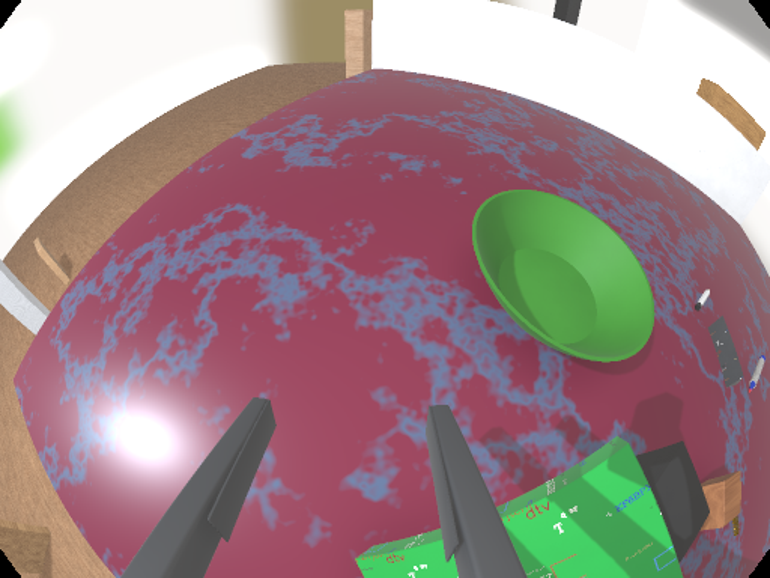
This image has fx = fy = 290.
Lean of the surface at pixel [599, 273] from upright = 39°
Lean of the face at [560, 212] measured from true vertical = 34°
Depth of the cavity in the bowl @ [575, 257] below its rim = 4.4 centimeters
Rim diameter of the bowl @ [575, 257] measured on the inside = 16.7 centimeters
